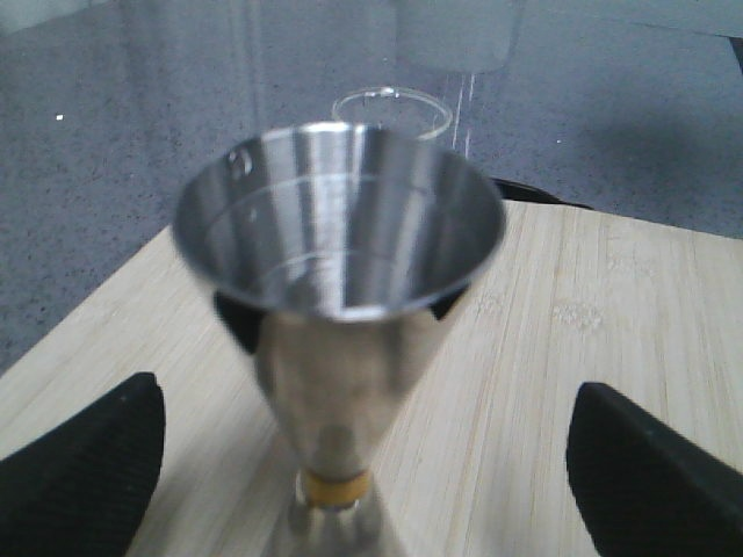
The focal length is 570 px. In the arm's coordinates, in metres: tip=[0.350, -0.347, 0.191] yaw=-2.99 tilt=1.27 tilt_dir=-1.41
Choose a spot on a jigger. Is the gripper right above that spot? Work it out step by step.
Jigger: pixel (337, 240)
Going straight down, the gripper lands at: (368, 500)
Gap right in the image ≈ -0.007 m
Gap up in the image ≈ 0.013 m
Image right, in the arm's axes = (cos(yaw), sin(yaw)) = (cos(-2.99), sin(-2.99)) = (-0.989, -0.151)
Image up, in the arm's axes = (-sin(yaw), cos(yaw)) = (0.151, -0.989)
Move = gap right · image right + gap up · image up = -0.007 · (-0.989, -0.151) + 0.013 · (0.151, -0.989) = (0.009, -0.012) m
Goal = tip + move = (0.350, -0.347) + (0.009, -0.012) = (0.359, -0.359) m
Length of the move = √(0.009² + (-0.012)²) = 0.015 m
Lined up (within 0.02 m)? 0.015 < 0.02, so yes
